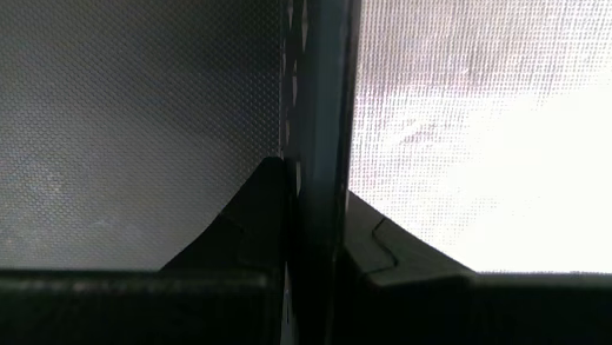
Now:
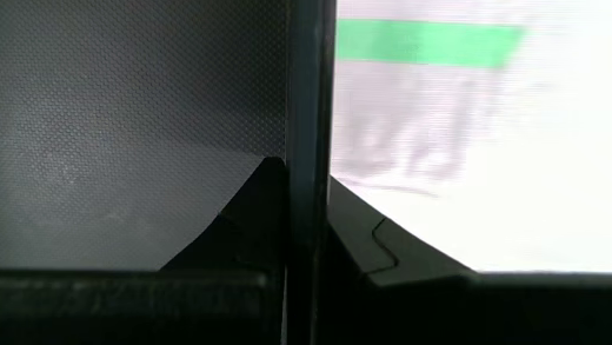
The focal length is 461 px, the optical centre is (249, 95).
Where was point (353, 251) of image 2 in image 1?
on the gripper
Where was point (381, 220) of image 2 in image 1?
on the gripper
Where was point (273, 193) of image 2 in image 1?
on the gripper
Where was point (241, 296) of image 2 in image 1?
on the gripper
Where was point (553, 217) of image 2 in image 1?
out of view
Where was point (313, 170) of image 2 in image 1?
on the gripper
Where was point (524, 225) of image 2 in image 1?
out of view
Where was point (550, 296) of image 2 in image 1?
on the gripper
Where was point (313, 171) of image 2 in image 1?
on the gripper
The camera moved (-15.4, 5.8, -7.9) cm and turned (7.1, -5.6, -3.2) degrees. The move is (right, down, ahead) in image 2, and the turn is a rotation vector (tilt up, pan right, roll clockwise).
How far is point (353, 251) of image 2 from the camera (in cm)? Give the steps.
Same point in image 1: it moves with the camera, so can't triangulate
Depth by eye ≈ 6.3 cm
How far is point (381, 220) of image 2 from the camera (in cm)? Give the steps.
Same point in image 1: it moves with the camera, so can't triangulate
Depth by eye ≈ 7.3 cm
